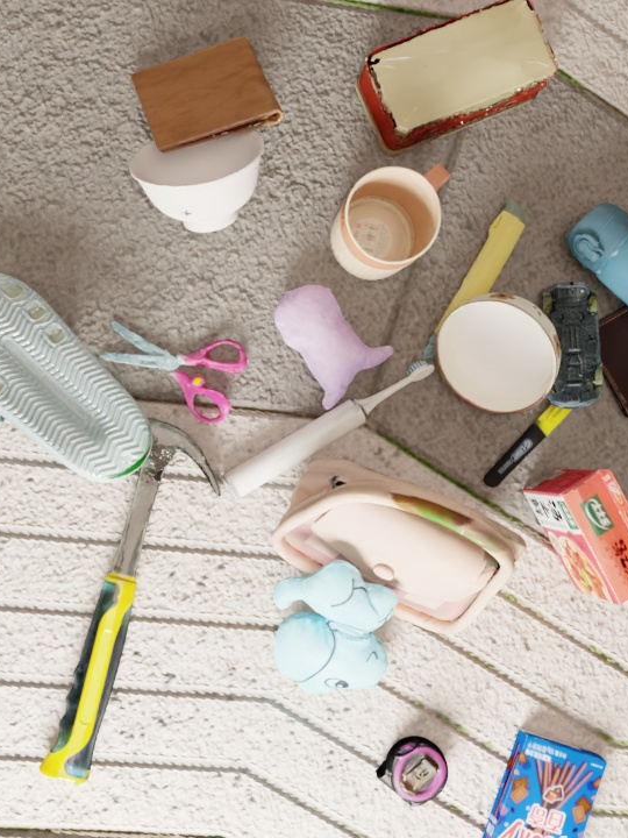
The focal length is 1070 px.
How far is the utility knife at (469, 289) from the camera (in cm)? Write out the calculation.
Edge pixels: (515, 201), (429, 362)
Physical span across the line of sight ≈ 17.2 cm
Span in the image = √((515 − 429)² + (362 − 201)²) = 183 px
Distance from the camera = focal length × physical span / span in the image = 1070 × 17.2 / 183 = 100.6 cm
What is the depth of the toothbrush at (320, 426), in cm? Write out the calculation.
Edge pixels: (227, 490), (434, 366)
Physical span across the line of sight ≈ 22.0 cm
Span in the image = √((434 − 227)² + (490 − 366)²) = 241 px
Distance from the camera = focal length × physical span / span in the image = 1070 × 22.0 / 241 = 97.7 cm
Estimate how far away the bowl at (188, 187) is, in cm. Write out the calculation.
Edge pixels: (129, 172), (259, 172)
Physical span across the line of sight ≈ 11.4 cm
Span in the image = 259 − 129 = 130 px
Distance from the camera = focal length × physical span / span in the image = 1070 × 11.4 / 130 = 93.8 cm
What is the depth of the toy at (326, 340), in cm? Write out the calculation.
Edge pixels: (281, 297), (354, 377)
Physical span across the line of sight ≈ 9.9 cm
Span in the image = √((354 − 281)² + (377 − 297)²) = 108 px
Distance from the camera = focal length × physical span / span in the image = 1070 × 9.9 / 108 = 98.1 cm
